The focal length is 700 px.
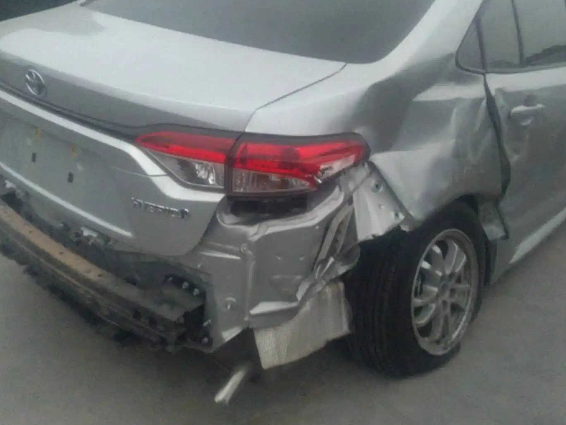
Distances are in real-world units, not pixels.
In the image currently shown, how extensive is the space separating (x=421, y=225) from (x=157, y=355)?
1186 millimetres

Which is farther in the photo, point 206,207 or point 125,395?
point 125,395

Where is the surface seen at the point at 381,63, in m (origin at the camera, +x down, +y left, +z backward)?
(-0.48, -0.32, -2.23)

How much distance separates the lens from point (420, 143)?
2.32 metres

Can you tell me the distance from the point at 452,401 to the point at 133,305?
1.35 m

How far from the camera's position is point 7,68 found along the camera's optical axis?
243cm

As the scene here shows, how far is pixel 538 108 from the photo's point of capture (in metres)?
2.95

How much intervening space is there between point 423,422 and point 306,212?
1.07 metres

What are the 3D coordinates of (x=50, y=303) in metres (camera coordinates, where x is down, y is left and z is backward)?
(0.41, 1.04, -3.13)

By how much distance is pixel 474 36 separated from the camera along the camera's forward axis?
8.55 ft

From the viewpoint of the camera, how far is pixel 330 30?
2.45 m

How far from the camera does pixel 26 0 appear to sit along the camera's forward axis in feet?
15.5

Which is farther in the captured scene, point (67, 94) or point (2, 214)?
point (2, 214)

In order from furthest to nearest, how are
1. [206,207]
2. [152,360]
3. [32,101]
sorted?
[152,360]
[32,101]
[206,207]

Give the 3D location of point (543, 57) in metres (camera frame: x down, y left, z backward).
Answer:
(-0.70, -1.17, -3.10)

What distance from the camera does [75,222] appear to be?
7.64ft

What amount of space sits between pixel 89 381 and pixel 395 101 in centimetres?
156

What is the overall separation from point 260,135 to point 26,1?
352 cm

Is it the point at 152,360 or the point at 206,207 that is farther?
the point at 152,360

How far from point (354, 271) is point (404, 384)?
0.64m

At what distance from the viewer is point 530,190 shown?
3.18 m

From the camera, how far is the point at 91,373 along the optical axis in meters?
2.73

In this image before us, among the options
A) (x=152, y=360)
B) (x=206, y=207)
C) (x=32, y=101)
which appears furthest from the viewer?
(x=152, y=360)
